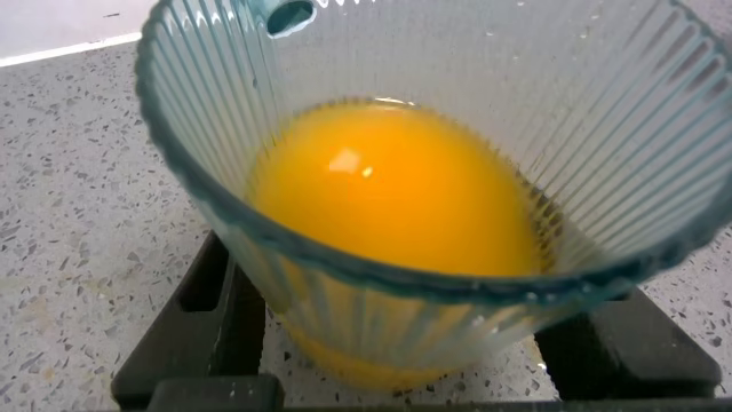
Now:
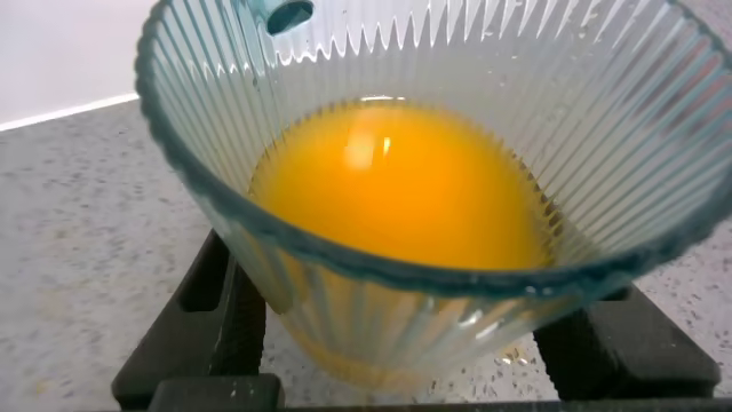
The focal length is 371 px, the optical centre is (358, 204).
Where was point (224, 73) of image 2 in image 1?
moved
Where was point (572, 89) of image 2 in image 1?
moved
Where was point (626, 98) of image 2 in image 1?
moved
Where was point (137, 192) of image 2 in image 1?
[44, 165]
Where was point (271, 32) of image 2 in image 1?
moved
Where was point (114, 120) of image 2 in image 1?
[21, 79]
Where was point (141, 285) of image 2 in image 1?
[37, 285]
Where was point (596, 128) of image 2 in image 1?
moved
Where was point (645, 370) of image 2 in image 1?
on the gripper
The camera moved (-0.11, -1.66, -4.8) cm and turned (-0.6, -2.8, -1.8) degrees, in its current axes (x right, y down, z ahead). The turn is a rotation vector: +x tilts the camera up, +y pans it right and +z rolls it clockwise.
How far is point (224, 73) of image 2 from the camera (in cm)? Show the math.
In image 1: it moved, so can't triangulate
Depth by eye ~ 9.2 cm
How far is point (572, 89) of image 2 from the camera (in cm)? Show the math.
In image 1: it moved, so can't triangulate
Depth by eye ~ 10.1 cm
